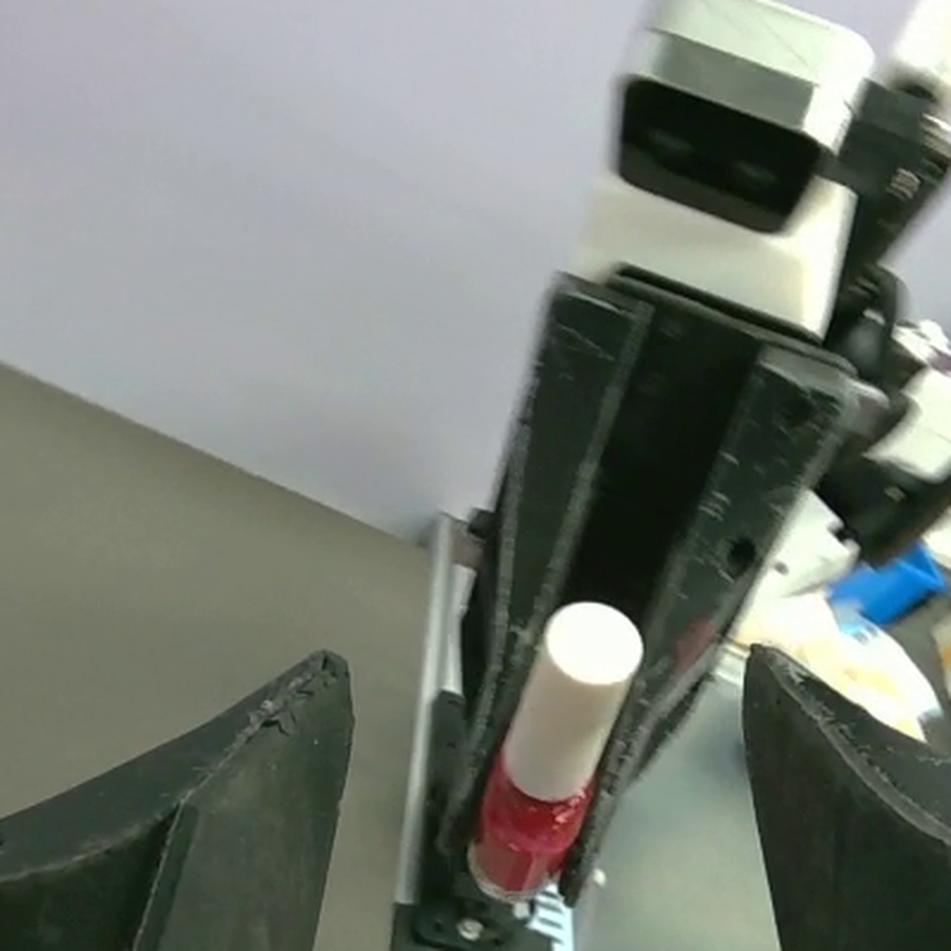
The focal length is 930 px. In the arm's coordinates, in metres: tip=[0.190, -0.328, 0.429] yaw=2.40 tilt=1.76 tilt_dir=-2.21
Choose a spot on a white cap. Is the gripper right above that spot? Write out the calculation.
White cap: at (589, 649)
Where the gripper would land: (542, 669)
Error right in the picture ≈ 0.003 m
Error up in the picture ≈ -0.002 m
Picture right, in the arm's axes = (cos(yaw), sin(yaw)) = (cos(2.40), sin(2.40)) = (-0.737, 0.675)
Picture up, in the arm's axes = (-sin(yaw), cos(yaw)) = (-0.675, -0.737)
Move = error right * picture right + error up * picture up = 0.003 * (-0.737, 0.675) + (-0.002) * (-0.675, -0.737) = (-0.001, 0.003) m
Target = tip + move = (0.190, -0.328) + (-0.001, 0.003) = (0.189, -0.325) m
Length of the move = sqrt((-0.001)^2 + 0.003^2) = 0.003 m
Lined up (within 0.02 m)? 0.003 < 0.02, so yes
